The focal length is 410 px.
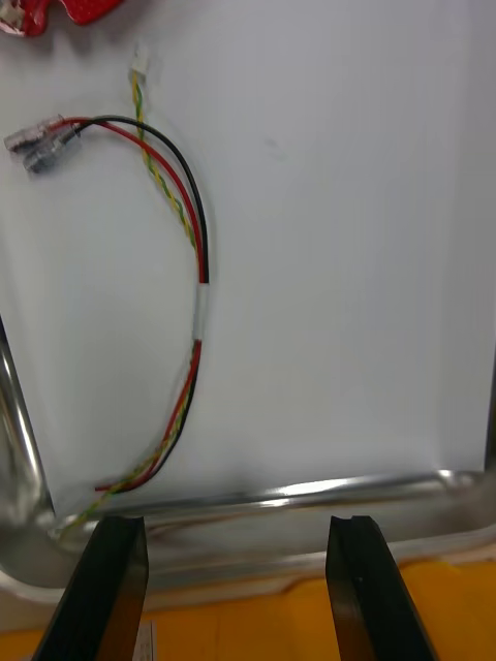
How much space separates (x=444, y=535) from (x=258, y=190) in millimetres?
175

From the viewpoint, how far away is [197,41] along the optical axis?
5.40 inches

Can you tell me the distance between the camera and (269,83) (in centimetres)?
14.3

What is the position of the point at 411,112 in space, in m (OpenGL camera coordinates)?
(0.064, 0.081, -0.150)

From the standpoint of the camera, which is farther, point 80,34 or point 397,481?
point 397,481

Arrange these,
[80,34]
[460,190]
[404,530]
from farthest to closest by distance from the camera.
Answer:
[404,530] > [460,190] > [80,34]

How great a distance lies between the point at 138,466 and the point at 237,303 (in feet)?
0.30

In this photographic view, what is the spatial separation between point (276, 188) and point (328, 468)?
13.3 cm

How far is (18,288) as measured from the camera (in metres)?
0.16

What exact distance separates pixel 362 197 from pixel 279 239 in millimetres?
36

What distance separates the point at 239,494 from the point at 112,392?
0.08m

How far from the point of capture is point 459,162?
158 mm

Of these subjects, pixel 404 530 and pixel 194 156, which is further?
pixel 404 530

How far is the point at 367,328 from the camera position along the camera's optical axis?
0.18 metres

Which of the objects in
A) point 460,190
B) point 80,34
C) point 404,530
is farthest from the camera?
point 404,530

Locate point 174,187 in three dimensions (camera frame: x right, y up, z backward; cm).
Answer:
(-2.4, 5.3, -15.2)

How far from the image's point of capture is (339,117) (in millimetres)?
149

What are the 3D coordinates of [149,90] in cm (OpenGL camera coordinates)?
(-3.1, 8.3, -14.1)

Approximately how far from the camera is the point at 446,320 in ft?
0.59

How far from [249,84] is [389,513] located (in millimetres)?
196

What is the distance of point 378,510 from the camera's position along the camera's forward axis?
0.20 metres

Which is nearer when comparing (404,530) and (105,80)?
(105,80)

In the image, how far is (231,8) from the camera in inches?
5.31
